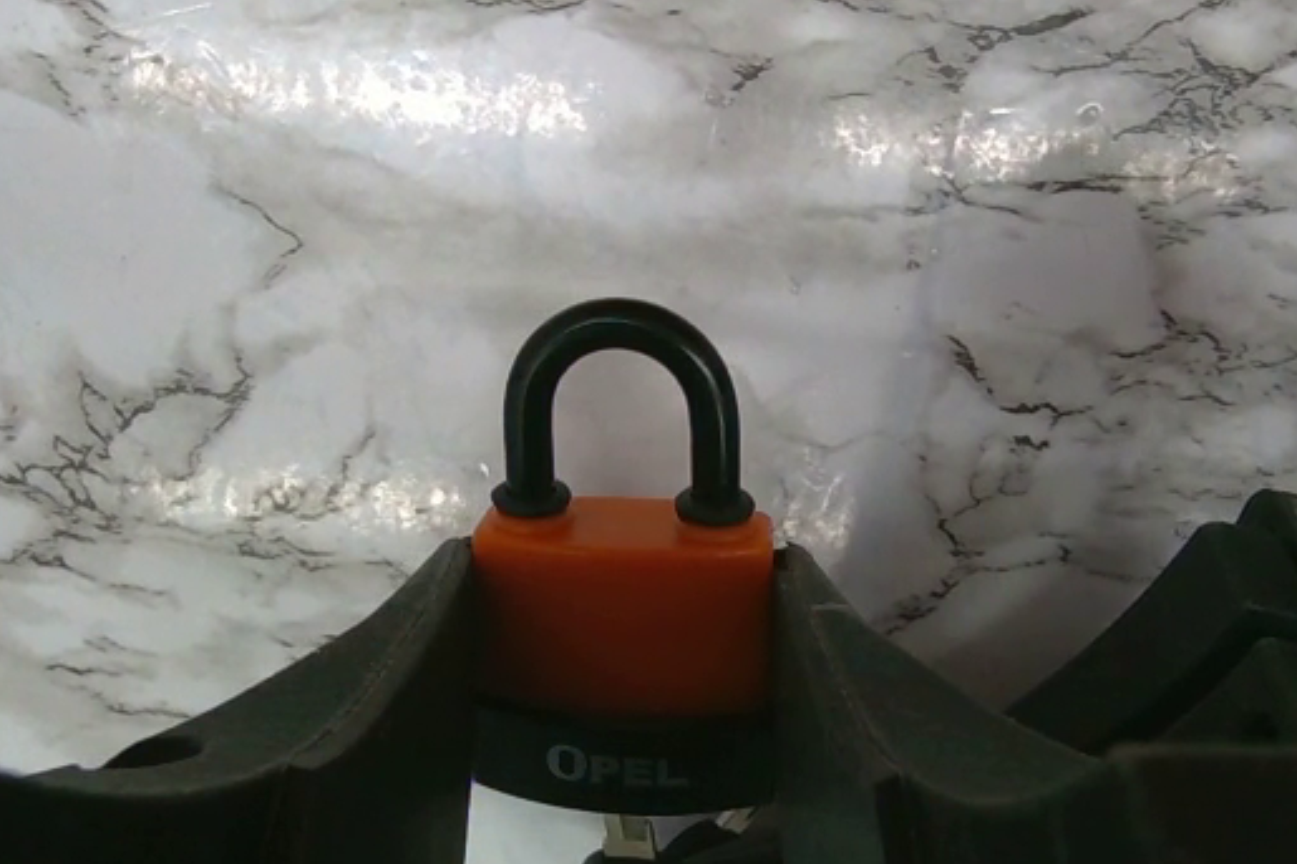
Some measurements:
<question>Check the length of the padlock near [625, 605]. I need it in centimetres.</question>
<answer>Roughly 6.9 cm.</answer>
<question>Judging by the image, how wide do you think the padlock near [625, 605] is in centimetres?</question>
<answer>Probably around 4.0 cm.</answer>
<question>How far away from the viewer does the padlock near [625, 605] sit in centimetres?</question>
<answer>It's 13.2 cm away.</answer>
